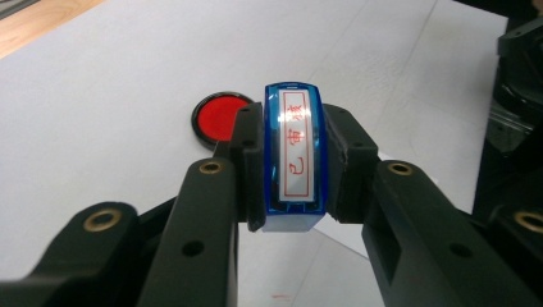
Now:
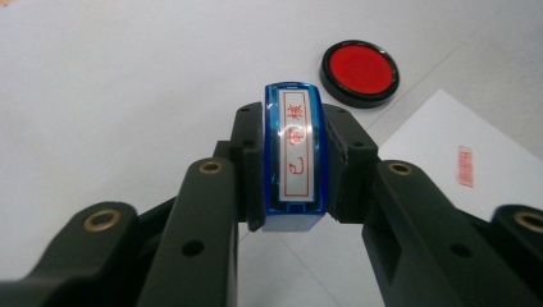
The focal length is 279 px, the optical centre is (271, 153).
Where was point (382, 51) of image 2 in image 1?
[244, 97]
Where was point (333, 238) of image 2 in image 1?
hidden
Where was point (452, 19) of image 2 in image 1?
[306, 49]
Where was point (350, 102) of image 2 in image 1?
hidden
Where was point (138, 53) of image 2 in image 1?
[12, 157]
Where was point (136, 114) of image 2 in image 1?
[16, 221]
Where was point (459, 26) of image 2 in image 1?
[312, 53]
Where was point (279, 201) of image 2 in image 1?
on the gripper
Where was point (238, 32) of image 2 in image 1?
[113, 110]
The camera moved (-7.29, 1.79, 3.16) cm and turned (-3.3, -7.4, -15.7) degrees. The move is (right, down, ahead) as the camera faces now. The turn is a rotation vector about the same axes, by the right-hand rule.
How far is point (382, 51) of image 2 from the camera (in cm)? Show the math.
Match in image 1: (244, 97)
Lens distortion: small
Corrected for the turn = (244, 97) rotated by (3.3, 7.4, 15.7) degrees = (298, 80)
Shift in x = 298 - 382 = -84 px
Pixels from centre = 298 - 271 = 27 px
Depth = (focal length * move right - pixels from centre * move ahead) / shift = (279 * (-7.29) - 27 * 3.16) / (-84) = (-2033.91 - 85.32) / (-84) = -2119.23 / (-84) = 25.2 cm
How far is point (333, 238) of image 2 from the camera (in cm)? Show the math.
Match in image 1: hidden, so can't triangulate
Estimated depth ~ 18.4 cm
